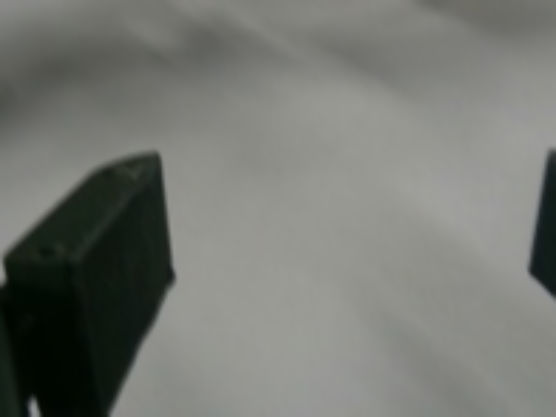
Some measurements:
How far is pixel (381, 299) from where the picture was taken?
Around 17.8 cm.
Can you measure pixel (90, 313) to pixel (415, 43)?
Approximately 20.9 cm.
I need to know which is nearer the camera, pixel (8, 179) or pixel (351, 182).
Pretty sure it's pixel (351, 182).
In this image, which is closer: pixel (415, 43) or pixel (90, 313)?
pixel (90, 313)
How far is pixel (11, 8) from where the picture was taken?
Approximately 38.9 cm.
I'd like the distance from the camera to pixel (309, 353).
Roughly 17.6 cm from the viewpoint.
